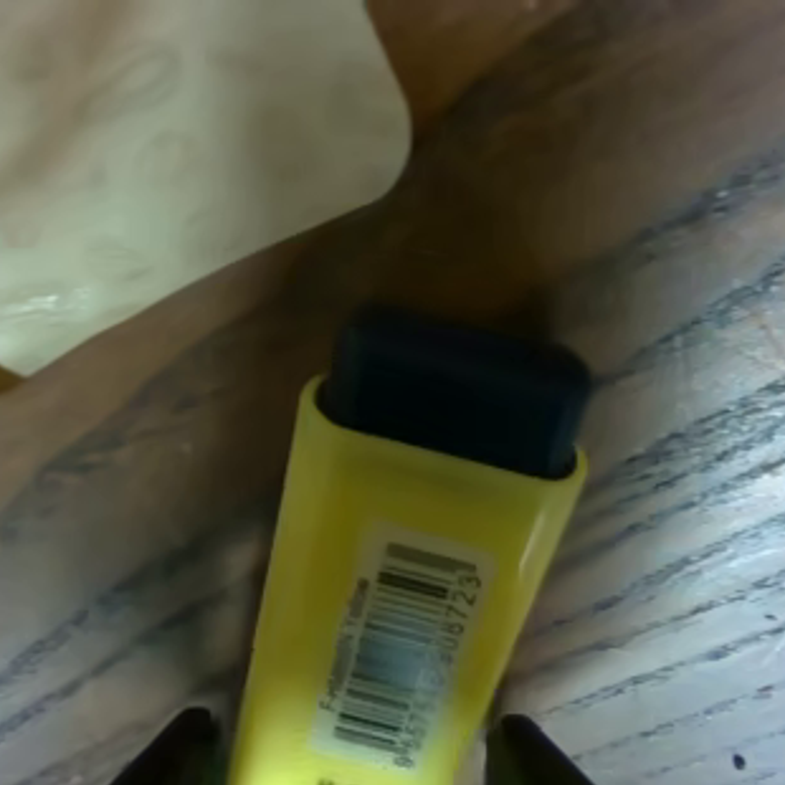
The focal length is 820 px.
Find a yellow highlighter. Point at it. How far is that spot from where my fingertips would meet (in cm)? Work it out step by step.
Where the fingertips would meet: at (363, 754), depth: about 9.5 cm
Yellow highlighter: at (436, 464), depth: about 7.1 cm
Ahead = object depth - fingertip depth = 7.1 - 9.5 = -2.4 cm
Right of the fingertips: about 0.6 cm
Down from the fingertips: about -3.4 cm
Straight-line distance = sqrt(ahead^2 + right^2 + down^2) = sqrt((-2.4)^2 + 0.6^2 + (-3.4)^2) = 4.2 cm
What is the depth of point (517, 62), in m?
0.069
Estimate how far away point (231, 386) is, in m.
0.087
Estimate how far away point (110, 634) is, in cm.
10.6
